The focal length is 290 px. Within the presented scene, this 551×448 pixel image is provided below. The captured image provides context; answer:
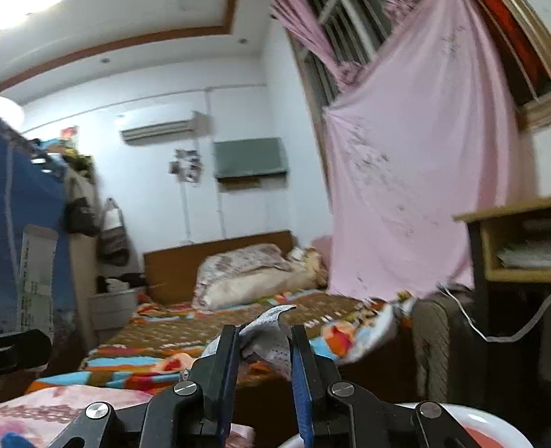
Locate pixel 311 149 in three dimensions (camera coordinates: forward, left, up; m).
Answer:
(2.240, -0.284, 0.590)

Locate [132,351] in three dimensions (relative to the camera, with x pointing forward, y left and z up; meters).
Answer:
(0.915, 0.535, -0.467)

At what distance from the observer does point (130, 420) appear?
2.28 inches

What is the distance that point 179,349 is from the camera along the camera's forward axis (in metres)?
0.99

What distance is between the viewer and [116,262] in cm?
238.1

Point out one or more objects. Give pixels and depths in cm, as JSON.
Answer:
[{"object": "crumpled grey-white wad", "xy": [267, 344], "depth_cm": 10.4}]

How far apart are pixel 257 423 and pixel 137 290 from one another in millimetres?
1870

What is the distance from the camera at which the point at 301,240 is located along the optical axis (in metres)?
2.70

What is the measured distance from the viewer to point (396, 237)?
4.352 feet

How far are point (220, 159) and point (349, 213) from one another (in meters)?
1.51

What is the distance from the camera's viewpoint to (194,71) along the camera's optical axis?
9.593 ft

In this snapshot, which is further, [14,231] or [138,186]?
[138,186]

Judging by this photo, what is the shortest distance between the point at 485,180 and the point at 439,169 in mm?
253

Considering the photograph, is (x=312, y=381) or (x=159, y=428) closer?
(x=159, y=428)

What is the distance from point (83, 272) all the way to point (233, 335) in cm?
238.6

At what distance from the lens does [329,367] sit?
3.35 inches

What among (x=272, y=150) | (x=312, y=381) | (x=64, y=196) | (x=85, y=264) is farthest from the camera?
(x=272, y=150)

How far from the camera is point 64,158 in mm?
1913
